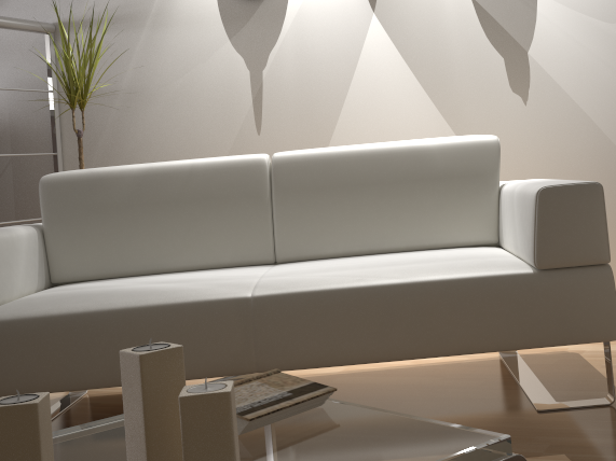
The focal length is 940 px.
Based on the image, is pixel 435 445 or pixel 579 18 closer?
pixel 435 445

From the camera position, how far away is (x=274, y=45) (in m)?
4.00

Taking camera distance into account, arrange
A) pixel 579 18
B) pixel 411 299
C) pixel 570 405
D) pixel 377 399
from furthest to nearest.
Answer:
pixel 579 18, pixel 377 399, pixel 570 405, pixel 411 299

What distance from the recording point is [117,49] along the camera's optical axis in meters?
4.40

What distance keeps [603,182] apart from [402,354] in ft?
4.72

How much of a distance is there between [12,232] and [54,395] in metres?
0.74

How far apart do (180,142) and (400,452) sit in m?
3.07

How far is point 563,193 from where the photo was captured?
2.26m

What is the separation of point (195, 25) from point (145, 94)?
1.35ft

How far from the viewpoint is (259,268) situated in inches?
110

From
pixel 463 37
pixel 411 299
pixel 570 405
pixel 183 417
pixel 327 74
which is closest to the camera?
pixel 183 417

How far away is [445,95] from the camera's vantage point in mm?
3646

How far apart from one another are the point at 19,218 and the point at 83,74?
48.4 inches

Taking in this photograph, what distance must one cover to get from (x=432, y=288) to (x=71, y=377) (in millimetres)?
890

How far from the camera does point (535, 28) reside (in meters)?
3.44

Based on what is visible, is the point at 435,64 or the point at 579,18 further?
the point at 435,64

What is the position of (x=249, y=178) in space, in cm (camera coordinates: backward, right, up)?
(-298, -18, 17)

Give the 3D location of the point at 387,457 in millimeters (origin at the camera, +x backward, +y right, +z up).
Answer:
(-1362, 113, -314)

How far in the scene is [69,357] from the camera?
7.78 feet

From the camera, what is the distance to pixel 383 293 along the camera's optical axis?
2312 millimetres

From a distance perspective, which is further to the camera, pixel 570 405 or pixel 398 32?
pixel 398 32

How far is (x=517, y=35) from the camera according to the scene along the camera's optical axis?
11.4 feet

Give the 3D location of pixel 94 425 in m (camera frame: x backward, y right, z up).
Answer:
(-1.74, -0.37, -0.34)
